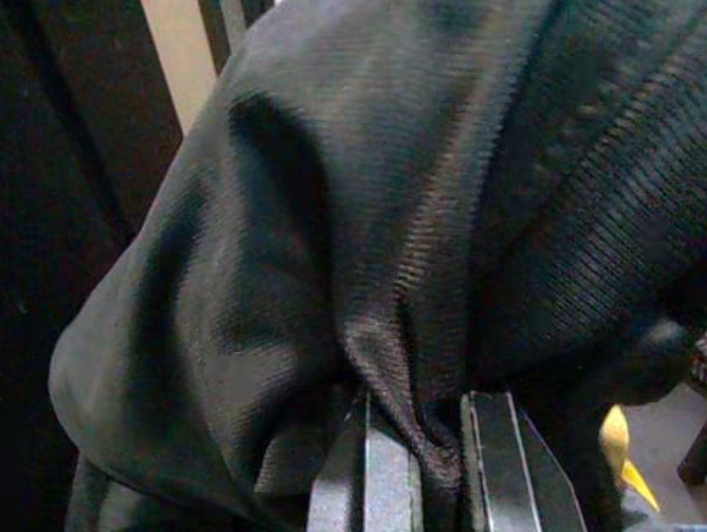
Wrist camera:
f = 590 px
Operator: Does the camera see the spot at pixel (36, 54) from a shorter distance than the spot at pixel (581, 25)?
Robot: no
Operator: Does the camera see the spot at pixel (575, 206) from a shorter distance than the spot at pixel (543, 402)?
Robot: yes
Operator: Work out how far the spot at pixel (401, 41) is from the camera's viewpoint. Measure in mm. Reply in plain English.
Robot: Around 81 mm.
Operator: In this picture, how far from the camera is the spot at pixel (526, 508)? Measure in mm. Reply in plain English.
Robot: The spot at pixel (526, 508) sits about 70 mm away.
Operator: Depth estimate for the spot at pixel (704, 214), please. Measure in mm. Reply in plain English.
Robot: About 73 mm.
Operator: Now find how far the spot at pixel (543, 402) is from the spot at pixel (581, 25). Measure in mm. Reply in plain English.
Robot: Somewhere around 59 mm.
